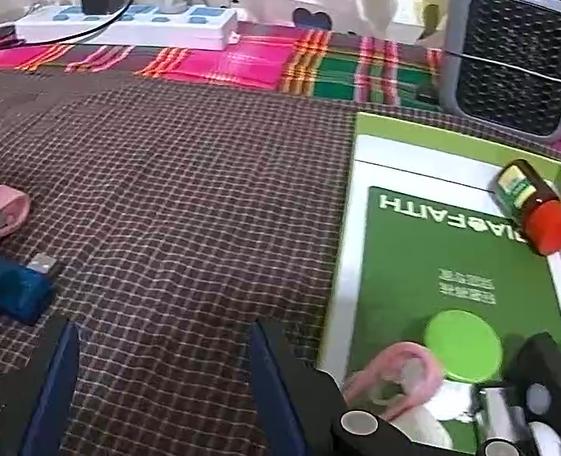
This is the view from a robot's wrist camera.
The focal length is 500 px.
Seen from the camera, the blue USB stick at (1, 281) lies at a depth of 20 cm.
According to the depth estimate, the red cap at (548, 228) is 25 cm from the camera.
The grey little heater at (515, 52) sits 32 cm from the camera.
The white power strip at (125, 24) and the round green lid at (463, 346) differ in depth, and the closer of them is the round green lid.
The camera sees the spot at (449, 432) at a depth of 18 cm.
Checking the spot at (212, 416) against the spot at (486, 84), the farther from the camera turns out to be the spot at (486, 84).
